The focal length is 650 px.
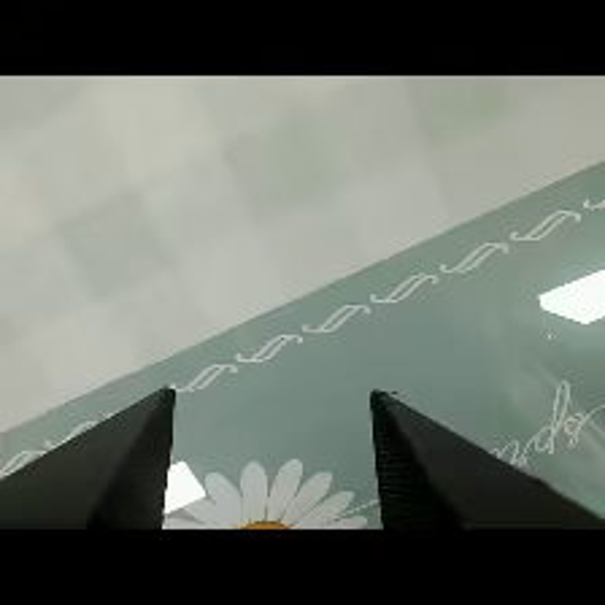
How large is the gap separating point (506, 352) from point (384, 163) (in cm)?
11.8

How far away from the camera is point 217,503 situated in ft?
1.137

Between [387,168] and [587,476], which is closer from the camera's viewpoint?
[387,168]

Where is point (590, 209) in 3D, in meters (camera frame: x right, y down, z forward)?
(0.141, -0.048, 0.298)

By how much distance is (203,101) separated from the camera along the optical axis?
0.850 ft

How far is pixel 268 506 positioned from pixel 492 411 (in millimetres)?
130

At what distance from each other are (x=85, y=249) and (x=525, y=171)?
19.5 centimetres

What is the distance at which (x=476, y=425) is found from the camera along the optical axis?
0.343 metres

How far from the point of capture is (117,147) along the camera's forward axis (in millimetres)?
263

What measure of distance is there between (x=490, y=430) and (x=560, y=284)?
8.6 centimetres

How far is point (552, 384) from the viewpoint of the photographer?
337 mm

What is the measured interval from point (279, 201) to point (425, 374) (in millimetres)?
117

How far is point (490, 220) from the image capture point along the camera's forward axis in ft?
0.965

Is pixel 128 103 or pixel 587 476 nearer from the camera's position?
pixel 128 103

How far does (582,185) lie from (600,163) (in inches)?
0.46

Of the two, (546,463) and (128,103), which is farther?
(546,463)

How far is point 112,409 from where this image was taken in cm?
31.5

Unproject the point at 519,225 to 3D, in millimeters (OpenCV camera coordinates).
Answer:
(109, -40, 297)

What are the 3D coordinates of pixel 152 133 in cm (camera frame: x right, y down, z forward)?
(-5.2, -7.3, 26.2)

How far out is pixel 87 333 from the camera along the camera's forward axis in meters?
0.297

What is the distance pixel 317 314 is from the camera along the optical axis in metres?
0.305
